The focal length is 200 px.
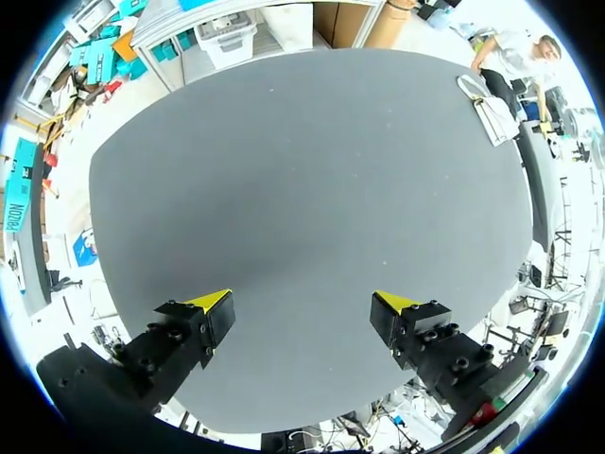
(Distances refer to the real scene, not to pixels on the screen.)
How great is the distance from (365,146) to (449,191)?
0.613 ft

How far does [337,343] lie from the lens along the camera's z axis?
26.8 cm

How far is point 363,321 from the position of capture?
0.27m

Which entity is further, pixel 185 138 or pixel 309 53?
pixel 309 53

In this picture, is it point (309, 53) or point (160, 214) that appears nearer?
point (160, 214)

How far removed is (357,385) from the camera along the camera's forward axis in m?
0.27

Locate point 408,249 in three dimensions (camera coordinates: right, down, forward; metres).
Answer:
(0.168, 0.038, 0.282)

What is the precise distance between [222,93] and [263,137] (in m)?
0.12

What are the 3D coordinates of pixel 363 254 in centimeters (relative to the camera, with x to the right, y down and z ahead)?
(8.7, 4.2, 27.4)

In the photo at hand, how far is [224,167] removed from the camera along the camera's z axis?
0.26 metres

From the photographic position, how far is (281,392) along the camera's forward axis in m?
0.26

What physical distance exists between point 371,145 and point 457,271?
0.29 meters

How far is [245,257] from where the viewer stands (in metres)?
0.26

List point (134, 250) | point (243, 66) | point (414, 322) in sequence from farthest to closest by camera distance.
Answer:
1. point (243, 66)
2. point (134, 250)
3. point (414, 322)

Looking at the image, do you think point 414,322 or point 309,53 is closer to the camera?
point 414,322

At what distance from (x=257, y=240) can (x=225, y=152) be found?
133 millimetres

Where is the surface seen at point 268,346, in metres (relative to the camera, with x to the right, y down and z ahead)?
(-0.050, 0.182, 0.257)

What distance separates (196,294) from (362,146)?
33.0 centimetres

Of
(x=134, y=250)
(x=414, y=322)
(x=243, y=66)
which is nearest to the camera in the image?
(x=414, y=322)

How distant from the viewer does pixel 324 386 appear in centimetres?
26.5

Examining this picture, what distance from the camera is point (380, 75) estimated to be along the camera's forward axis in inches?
11.29

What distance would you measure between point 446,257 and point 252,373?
38.9 centimetres

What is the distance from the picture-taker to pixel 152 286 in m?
0.24
